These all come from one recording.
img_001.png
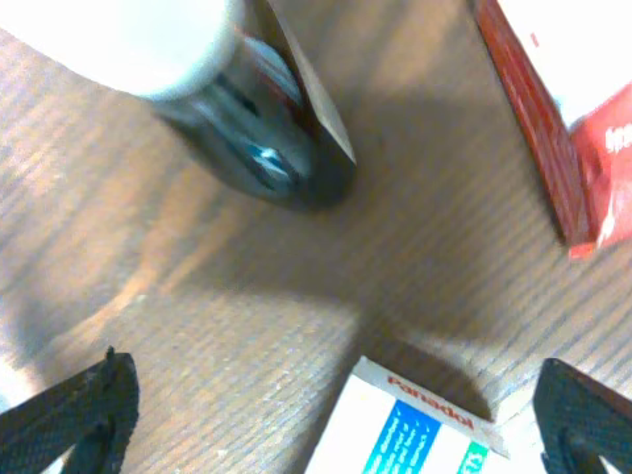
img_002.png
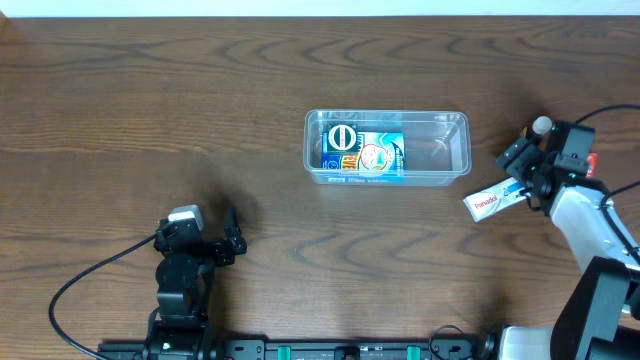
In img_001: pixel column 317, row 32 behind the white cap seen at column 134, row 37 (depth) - 0.105 meters
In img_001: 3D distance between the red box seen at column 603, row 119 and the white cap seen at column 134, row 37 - 0.109 meters
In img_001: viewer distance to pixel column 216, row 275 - 0.167 meters
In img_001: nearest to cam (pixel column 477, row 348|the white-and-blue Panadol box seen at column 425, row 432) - the white-and-blue Panadol box seen at column 425, row 432
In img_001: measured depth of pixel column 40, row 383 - 0.185 meters
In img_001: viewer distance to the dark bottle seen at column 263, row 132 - 0.087 meters
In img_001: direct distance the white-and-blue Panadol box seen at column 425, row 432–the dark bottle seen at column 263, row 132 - 0.091 meters
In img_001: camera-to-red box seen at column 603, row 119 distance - 0.105 meters
